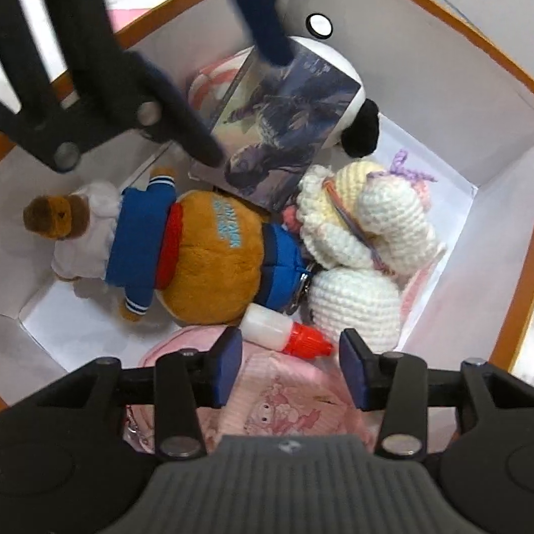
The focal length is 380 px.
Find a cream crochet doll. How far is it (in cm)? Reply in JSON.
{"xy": [379, 216], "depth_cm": 18.5}
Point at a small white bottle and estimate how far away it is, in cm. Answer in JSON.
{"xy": [284, 332], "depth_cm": 18.8}
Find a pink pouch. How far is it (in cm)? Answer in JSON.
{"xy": [289, 402], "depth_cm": 18.2}
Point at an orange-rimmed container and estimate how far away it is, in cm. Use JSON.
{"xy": [450, 75], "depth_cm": 22.3}
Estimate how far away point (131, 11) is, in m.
0.268
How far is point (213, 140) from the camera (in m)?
0.132
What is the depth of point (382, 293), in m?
0.203
